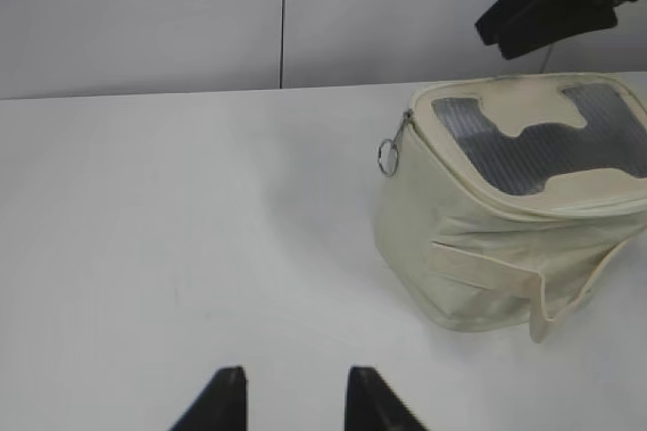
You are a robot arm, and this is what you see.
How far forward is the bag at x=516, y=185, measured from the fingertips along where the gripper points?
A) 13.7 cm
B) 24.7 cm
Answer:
B)
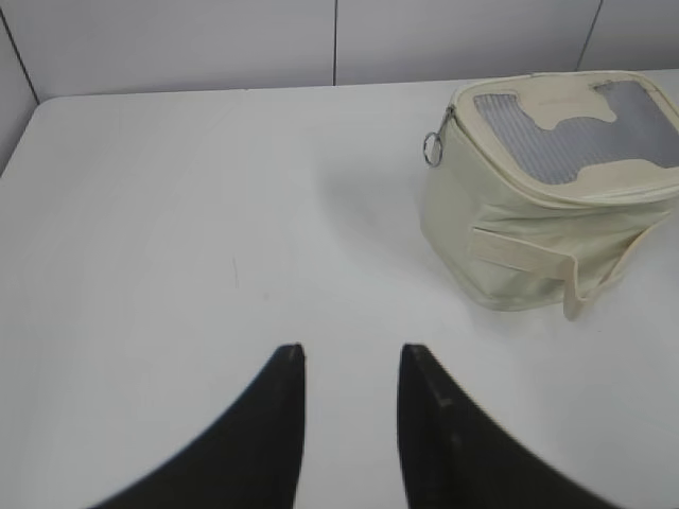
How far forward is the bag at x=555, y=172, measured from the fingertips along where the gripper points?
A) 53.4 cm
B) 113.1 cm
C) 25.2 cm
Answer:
C)
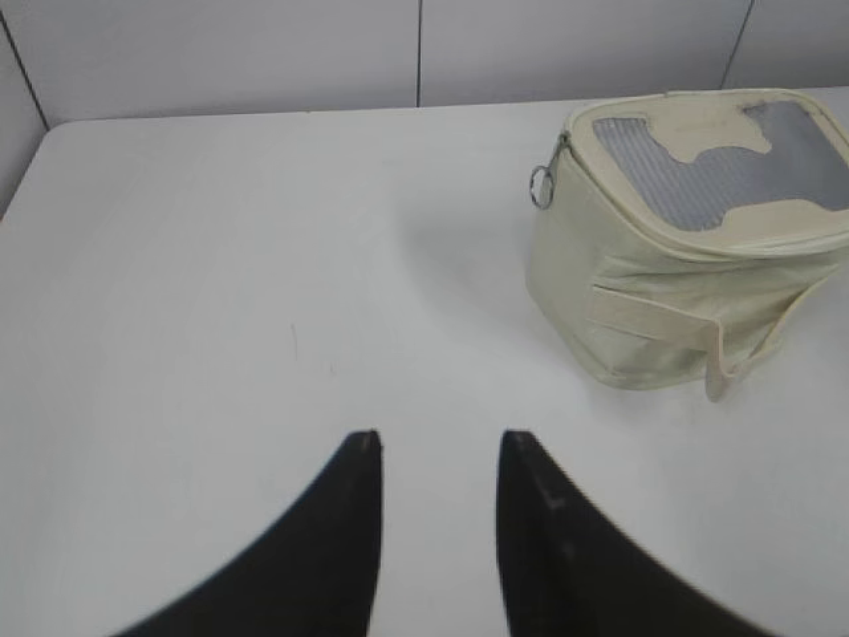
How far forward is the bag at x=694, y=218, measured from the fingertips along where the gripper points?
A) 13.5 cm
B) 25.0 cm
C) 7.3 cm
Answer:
B)
